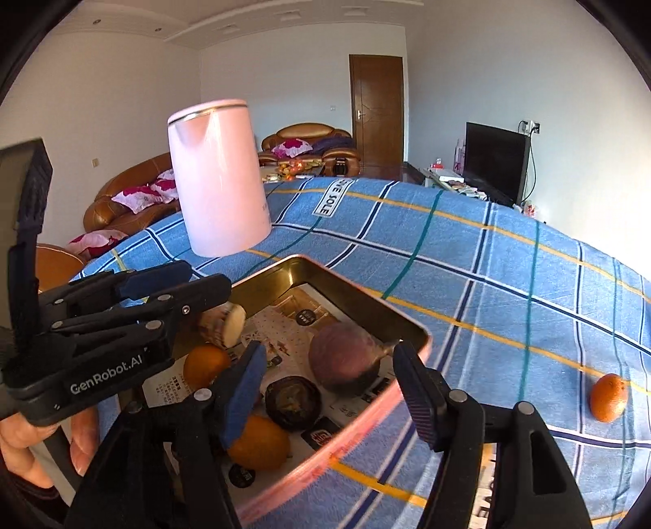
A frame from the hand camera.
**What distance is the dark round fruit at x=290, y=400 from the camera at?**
14.0 centimetres.

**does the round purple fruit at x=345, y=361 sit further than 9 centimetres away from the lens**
Yes.

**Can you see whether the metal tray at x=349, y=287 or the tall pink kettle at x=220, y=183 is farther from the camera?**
The tall pink kettle.

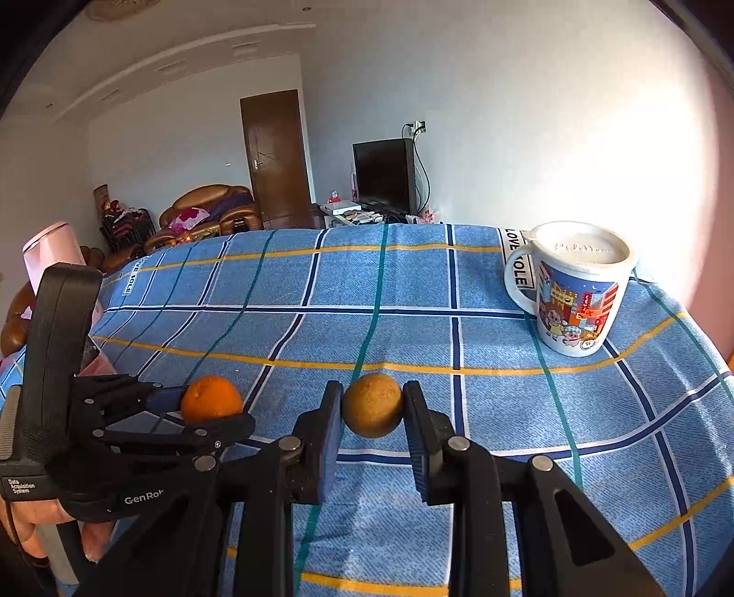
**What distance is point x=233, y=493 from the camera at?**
6.0 centimetres.

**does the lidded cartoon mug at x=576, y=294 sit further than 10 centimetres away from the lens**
Yes.

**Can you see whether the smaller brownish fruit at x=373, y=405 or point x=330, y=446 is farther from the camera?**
The smaller brownish fruit at x=373, y=405.

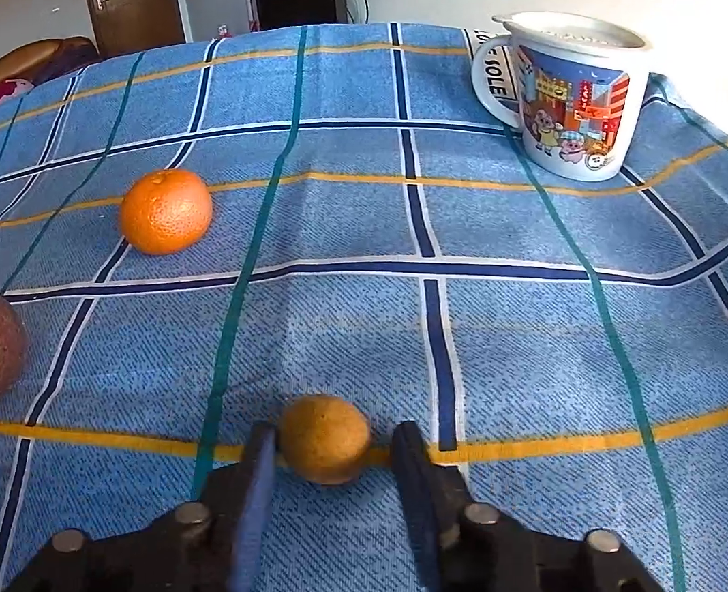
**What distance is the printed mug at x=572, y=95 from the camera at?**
19.7 centimetres.

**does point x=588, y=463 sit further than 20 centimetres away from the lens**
No.

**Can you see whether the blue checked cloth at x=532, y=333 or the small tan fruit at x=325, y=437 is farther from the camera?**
The blue checked cloth.

